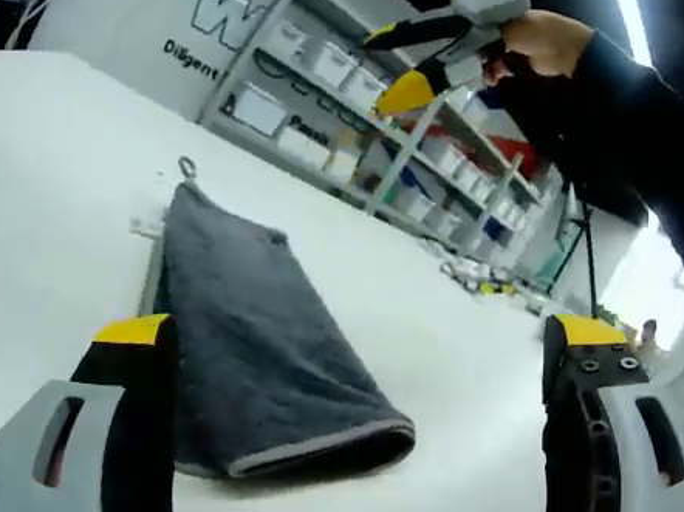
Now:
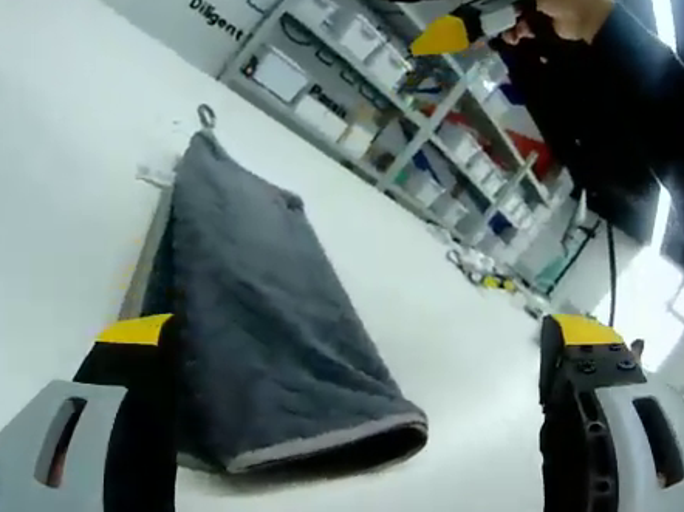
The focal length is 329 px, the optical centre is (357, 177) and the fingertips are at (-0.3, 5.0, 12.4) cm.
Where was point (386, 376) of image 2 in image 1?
[373, 389]
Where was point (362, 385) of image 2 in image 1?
[349, 397]
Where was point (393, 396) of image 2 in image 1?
[379, 405]
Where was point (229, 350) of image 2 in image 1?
[223, 373]
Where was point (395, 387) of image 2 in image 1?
[382, 398]
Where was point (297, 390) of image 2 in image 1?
[287, 404]
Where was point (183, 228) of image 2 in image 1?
[174, 273]
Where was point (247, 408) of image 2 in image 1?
[242, 422]
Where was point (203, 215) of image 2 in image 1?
[190, 259]
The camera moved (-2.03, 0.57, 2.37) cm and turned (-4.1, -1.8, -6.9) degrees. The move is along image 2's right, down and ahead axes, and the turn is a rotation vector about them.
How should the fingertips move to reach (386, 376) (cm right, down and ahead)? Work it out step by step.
Match in image 1: (373, 389)
Lens distortion: too large to triangulate
Estimated depth: about 21.0 cm
Right of the camera: about 2.2 cm
Down from the camera: about 14.7 cm
From the fingertips = (right, down, depth) - fingertips = (2.2, 14.7, 21.0) - (-0.3, 5.0, 12.4) = (2.5, 9.7, 8.6) cm
Between the fingers? no
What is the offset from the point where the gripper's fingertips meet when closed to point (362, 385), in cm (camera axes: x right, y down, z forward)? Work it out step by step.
Match in image 1: (349, 397)
Lens distortion: too large to triangulate
Estimated depth: about 16.8 cm
Right of the camera: about 0.4 cm
Down from the camera: about 12.5 cm
From the fingertips = (right, down, depth) - fingertips = (0.4, 12.5, 16.8) - (-0.3, 5.0, 12.4) = (0.7, 7.5, 4.4) cm
Between the fingers? no
